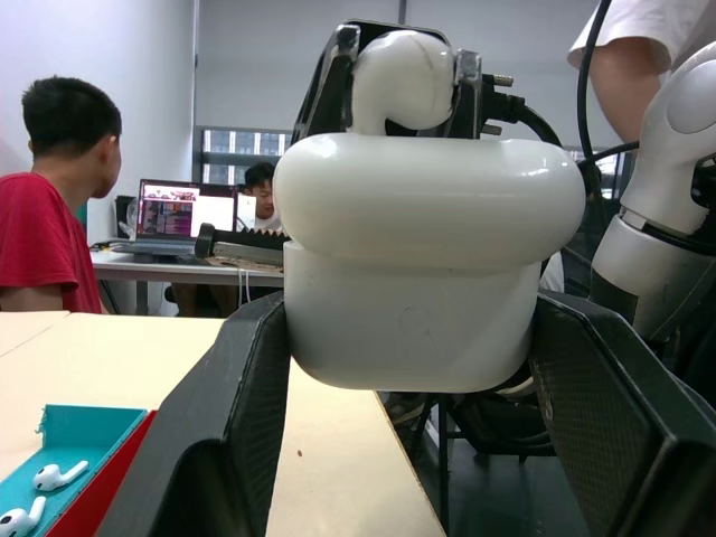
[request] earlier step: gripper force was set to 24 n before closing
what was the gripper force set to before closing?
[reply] 24 n
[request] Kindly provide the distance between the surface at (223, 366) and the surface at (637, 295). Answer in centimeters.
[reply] Around 28.2 centimeters
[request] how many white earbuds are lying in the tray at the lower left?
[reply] two
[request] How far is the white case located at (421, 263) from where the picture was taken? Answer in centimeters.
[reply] Around 8.1 centimeters
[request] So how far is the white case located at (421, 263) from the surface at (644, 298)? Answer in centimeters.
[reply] Around 25.2 centimeters
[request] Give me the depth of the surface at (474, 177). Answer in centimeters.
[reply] Around 7.2 centimeters
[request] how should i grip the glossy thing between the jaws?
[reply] gently but firmly, by its sides
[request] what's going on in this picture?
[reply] a gripper is holding a white earbud case above a table edge, with a teal and red tray of earbuds to the left and people and a laptop in the background.
